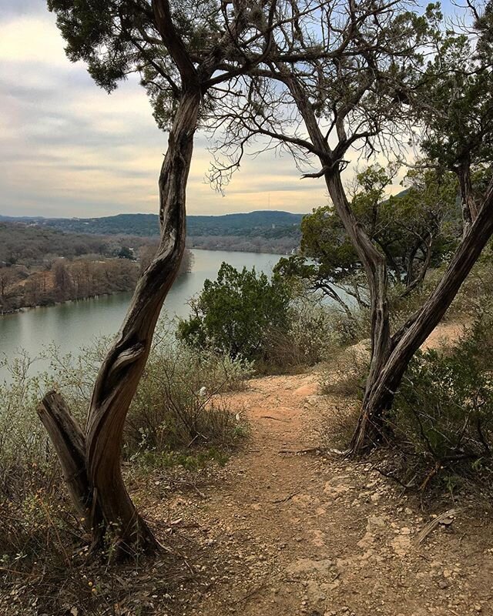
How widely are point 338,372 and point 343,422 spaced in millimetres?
1703

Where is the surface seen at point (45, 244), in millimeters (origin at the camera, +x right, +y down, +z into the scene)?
(-15181, -4808, 35156)

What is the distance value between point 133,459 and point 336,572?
1.89 meters

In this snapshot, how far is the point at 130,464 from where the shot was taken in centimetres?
362

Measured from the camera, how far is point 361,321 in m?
9.98

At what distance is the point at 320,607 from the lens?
2.02 meters

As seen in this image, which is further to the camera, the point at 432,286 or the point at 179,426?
the point at 432,286

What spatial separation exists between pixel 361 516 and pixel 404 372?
3.55 ft

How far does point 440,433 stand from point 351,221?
1.95m

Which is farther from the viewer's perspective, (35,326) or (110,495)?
(35,326)

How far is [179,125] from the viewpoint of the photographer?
7.57 feet

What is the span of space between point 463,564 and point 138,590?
4.96 feet

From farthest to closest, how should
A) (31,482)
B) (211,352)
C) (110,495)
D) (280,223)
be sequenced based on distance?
1. (280,223)
2. (211,352)
3. (31,482)
4. (110,495)

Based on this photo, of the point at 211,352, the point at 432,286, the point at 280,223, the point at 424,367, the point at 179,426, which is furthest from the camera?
the point at 280,223

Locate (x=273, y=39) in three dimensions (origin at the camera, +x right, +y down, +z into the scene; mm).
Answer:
(159, -1604, 2777)

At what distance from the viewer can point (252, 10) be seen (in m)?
2.74

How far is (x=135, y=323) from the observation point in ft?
6.82

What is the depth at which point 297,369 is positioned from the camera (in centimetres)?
874

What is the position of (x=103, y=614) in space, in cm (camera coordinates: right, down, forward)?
(-58, 124, 188)

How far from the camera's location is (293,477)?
3588 millimetres

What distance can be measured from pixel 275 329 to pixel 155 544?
25.5 ft

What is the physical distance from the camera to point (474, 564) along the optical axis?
86.2 inches

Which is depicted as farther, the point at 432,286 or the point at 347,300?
the point at 347,300
